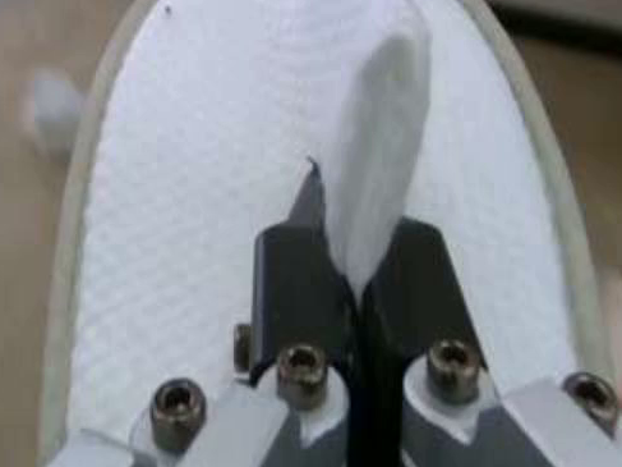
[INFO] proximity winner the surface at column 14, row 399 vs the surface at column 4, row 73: the surface at column 14, row 399
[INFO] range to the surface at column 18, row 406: 44.8cm
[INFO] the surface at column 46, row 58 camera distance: 99.9cm
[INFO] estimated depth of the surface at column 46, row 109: 70.7cm
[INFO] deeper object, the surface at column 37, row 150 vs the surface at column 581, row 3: the surface at column 581, row 3
